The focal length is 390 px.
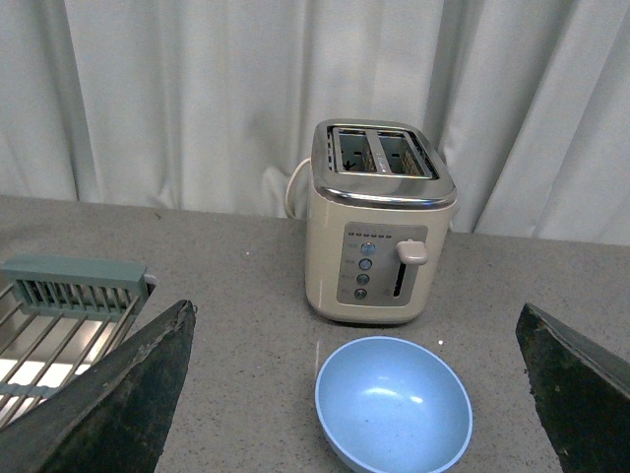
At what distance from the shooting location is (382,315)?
0.46 m

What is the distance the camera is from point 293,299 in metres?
0.51

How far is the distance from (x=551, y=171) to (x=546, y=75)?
0.14 m

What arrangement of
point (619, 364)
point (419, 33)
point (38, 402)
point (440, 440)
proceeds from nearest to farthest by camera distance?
point (619, 364), point (440, 440), point (38, 402), point (419, 33)

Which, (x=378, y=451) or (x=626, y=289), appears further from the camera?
(x=626, y=289)

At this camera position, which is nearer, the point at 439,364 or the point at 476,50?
the point at 439,364

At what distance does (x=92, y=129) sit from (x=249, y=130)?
0.24 m

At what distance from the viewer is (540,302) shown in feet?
1.77

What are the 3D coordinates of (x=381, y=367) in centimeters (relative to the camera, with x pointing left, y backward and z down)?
(-6.8, -39.8, 12.7)

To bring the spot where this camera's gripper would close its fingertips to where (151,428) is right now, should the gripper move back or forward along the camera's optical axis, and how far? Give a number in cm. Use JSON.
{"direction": "back", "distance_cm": 2.3}

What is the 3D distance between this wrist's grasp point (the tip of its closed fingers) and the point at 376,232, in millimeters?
301

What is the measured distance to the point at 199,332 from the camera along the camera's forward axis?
0.46 m

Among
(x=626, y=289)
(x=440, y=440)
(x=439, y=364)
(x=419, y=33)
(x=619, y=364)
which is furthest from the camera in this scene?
(x=626, y=289)

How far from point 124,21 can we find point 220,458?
548mm

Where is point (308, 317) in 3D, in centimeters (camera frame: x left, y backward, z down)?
(0.8, -48.6, 9.3)

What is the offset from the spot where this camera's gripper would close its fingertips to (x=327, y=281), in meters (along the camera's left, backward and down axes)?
(-0.004, -0.336, 0.025)

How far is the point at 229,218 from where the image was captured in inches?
26.56

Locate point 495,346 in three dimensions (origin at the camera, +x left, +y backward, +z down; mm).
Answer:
(-216, -466, 124)

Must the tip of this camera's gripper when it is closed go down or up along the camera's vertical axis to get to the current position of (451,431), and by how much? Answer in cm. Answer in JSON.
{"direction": "down", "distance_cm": 14.7}

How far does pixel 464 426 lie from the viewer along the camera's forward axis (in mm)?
330

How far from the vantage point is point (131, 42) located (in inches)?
21.38

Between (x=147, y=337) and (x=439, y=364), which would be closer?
(x=147, y=337)

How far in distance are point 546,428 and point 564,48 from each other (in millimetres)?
573

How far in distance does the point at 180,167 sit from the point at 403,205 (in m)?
0.41

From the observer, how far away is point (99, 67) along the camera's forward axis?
54.9 centimetres

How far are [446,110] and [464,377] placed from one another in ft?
1.22

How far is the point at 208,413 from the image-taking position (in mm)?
372
